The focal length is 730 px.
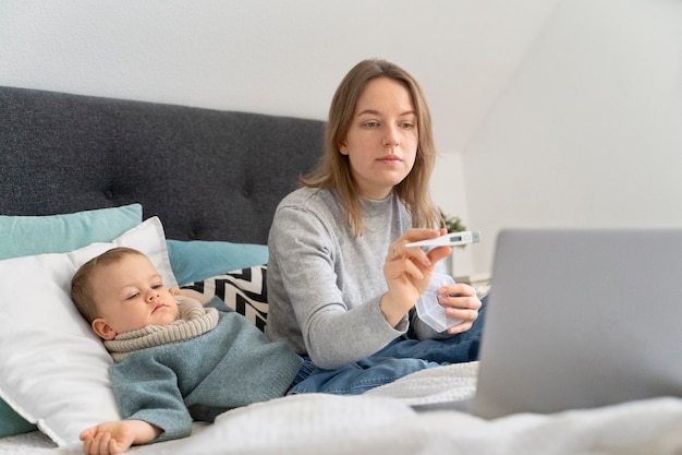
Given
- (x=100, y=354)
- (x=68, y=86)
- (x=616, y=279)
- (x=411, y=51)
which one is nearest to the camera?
(x=616, y=279)

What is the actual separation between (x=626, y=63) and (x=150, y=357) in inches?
84.4

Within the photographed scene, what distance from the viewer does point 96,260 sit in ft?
4.72

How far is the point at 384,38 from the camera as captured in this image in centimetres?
255

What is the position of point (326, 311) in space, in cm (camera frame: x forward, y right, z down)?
(135, -3, 15)

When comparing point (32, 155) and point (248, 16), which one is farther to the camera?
point (248, 16)

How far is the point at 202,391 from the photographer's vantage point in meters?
1.33

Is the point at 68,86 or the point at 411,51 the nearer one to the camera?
the point at 68,86

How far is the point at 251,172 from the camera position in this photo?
2.21 m

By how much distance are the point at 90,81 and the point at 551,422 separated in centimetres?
168

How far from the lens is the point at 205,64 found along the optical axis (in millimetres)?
2195

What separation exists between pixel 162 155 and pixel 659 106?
176cm

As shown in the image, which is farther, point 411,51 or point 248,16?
point 411,51

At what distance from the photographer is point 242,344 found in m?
1.41

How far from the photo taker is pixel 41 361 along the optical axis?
1.27 m

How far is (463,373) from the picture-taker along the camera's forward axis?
3.77 ft

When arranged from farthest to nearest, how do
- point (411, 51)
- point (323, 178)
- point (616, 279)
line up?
point (411, 51) > point (323, 178) > point (616, 279)

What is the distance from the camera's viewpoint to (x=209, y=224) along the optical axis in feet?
6.89

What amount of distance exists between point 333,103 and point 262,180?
0.61 m

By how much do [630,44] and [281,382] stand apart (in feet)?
6.61

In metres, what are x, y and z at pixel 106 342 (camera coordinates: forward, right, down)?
(1.42, -0.46, 0.22)

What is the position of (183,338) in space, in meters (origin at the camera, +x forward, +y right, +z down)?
(1.38, -0.30, 0.21)

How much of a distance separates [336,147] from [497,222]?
67.7 inches
